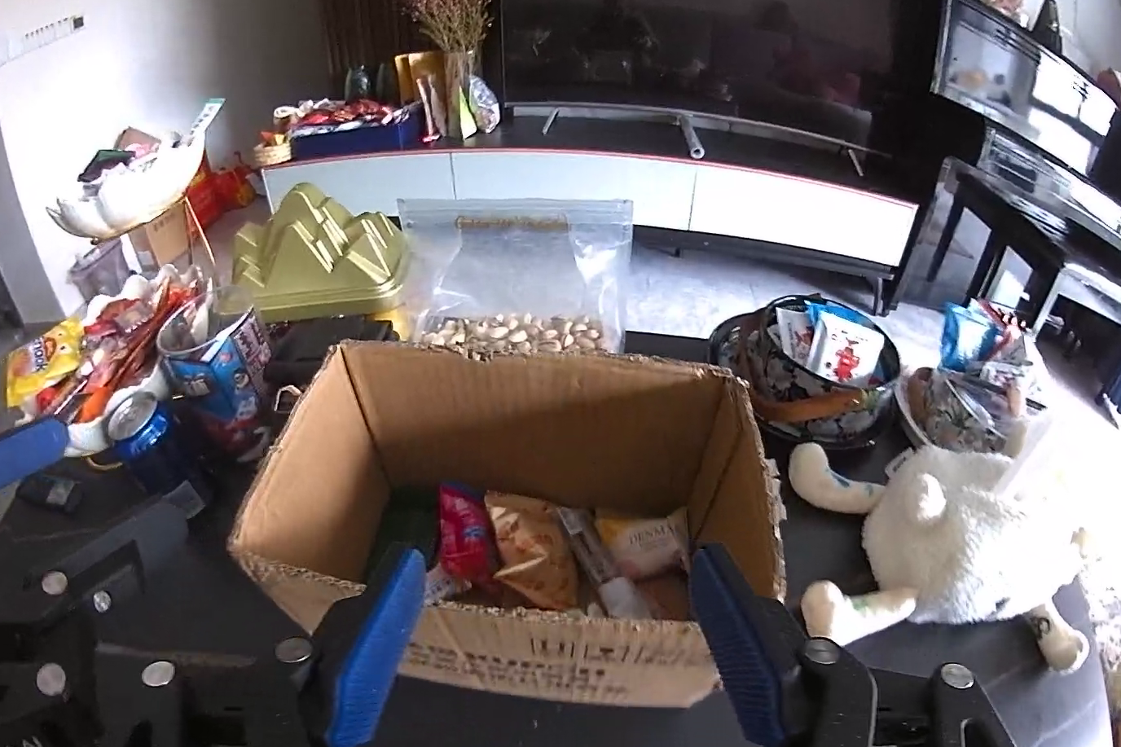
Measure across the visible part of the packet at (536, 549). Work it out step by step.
Actual size: about 4.6 cm
Endpoints: (499, 555), (568, 545)
Apparent size = sqrt((568 - 499)^2 + (555 - 545)^2) = 70 px
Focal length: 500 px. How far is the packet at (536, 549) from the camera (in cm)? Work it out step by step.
Distance from the camera = focal length * actual size / apparent size = 500 * 4.6 / 70 = 32.9 cm
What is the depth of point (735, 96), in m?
1.230
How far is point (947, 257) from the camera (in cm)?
144.9
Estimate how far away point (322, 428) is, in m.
0.267
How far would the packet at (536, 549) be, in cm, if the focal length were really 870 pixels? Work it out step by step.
Distance from the camera = focal length * actual size / apparent size = 870 * 4.6 / 70 = 57.2 cm
